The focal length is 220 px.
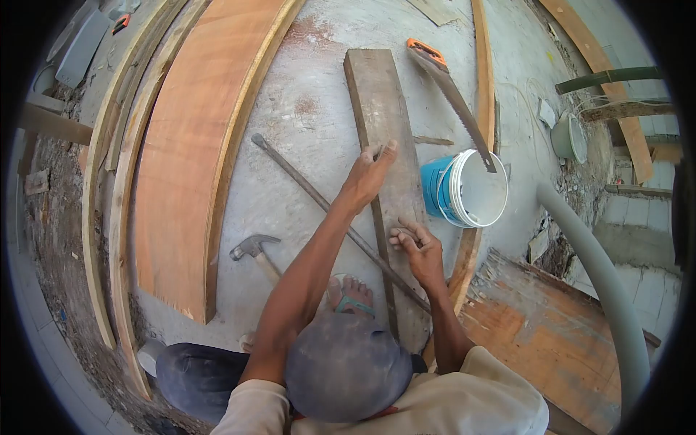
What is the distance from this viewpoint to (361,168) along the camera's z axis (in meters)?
0.358

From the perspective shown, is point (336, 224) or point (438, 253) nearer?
point (336, 224)

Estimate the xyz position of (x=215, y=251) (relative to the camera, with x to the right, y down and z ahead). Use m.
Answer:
(-0.329, 0.087, 0.475)

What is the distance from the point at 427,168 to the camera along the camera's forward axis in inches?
20.61

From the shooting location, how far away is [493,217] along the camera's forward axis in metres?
0.456

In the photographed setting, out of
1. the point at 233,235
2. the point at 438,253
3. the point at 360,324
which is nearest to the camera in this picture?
the point at 360,324

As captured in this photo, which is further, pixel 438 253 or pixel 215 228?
pixel 215 228

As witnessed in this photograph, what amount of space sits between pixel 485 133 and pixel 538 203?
1.543 ft

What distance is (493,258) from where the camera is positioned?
0.640m

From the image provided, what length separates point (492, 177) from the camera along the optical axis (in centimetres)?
48.4

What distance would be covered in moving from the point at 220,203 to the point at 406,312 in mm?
538

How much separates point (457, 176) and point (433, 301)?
0.254m

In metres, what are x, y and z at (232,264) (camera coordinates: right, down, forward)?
(-0.301, 0.124, 0.511)

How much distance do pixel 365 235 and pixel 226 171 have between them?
14.81 inches

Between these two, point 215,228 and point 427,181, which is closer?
point 215,228

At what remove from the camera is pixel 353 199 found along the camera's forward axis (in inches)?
13.42

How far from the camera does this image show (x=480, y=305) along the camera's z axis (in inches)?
23.15

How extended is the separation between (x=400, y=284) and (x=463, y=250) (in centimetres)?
22.0

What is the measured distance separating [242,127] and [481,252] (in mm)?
835

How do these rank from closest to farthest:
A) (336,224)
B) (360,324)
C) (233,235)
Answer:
(360,324)
(336,224)
(233,235)

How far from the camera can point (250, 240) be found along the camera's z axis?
492 mm

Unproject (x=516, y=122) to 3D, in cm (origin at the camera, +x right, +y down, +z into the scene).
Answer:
(67.9, -38.2, 65.9)

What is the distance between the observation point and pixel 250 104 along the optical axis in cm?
45.7
